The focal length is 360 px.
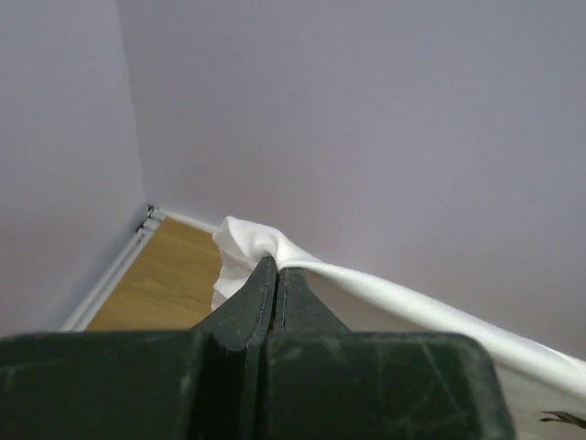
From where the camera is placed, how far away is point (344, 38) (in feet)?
1.44

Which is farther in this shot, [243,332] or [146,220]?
[146,220]

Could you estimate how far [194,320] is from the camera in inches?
25.21

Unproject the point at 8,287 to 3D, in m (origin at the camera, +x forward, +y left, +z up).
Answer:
(0.474, 0.384, -0.083)

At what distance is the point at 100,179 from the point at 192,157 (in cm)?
15.8

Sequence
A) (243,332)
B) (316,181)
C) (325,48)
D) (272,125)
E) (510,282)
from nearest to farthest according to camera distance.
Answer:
(243,332)
(325,48)
(272,125)
(316,181)
(510,282)

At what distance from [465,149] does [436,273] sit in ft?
0.94

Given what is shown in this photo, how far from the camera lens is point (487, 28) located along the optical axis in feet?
1.28

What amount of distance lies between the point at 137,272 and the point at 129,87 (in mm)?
328

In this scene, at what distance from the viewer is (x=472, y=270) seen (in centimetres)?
67.0

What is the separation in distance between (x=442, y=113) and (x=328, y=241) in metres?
0.33

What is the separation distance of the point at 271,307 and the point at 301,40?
443 millimetres

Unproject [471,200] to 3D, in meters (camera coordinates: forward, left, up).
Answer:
(0.560, -0.276, 0.039)

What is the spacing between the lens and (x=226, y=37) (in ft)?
1.56

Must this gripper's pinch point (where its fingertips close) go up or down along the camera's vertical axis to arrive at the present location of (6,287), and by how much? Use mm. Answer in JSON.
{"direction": "down", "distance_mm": 66}

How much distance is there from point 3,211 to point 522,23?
0.62m

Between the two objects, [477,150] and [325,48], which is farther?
[477,150]

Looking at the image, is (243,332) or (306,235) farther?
(306,235)

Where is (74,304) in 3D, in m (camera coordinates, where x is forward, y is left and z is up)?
(0.621, 0.387, -0.139)

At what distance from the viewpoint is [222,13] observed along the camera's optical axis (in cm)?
45.3

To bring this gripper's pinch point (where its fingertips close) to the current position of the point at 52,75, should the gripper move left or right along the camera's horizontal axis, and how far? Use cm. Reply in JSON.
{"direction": "left", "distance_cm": 28.2}

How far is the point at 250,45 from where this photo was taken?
0.47 metres

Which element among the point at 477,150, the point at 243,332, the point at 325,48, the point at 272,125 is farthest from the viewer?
the point at 272,125

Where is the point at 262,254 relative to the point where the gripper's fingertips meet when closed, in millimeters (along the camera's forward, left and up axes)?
(2, 8, 4)

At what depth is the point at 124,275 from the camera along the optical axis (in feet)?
2.17

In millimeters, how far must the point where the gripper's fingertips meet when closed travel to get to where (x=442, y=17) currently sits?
388

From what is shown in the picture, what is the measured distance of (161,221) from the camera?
759mm
